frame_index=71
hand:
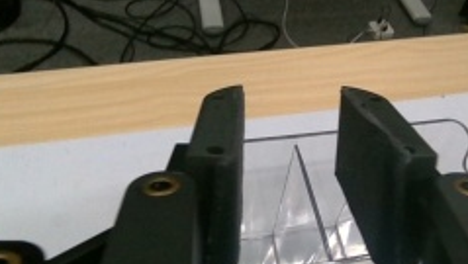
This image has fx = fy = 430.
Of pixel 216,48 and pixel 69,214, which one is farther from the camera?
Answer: pixel 216,48
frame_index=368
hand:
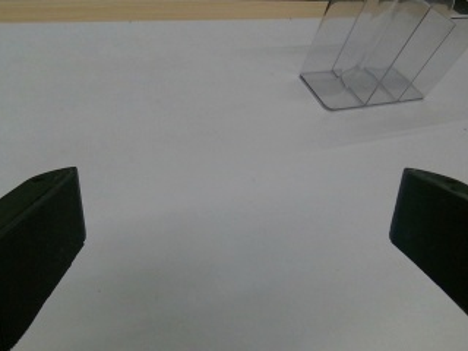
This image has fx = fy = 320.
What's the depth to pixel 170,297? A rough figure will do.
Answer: approx. 17cm
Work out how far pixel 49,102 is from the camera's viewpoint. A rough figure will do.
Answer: approx. 24cm
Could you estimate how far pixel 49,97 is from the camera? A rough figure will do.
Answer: approx. 24cm
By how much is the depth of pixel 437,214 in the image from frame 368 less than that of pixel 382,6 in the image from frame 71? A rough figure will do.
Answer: 143cm
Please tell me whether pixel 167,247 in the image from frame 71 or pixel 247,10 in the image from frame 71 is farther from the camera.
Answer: pixel 247,10 in the image from frame 71
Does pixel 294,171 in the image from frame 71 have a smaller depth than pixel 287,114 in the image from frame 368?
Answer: yes
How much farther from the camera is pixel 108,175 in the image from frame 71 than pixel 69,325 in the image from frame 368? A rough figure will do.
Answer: 15cm
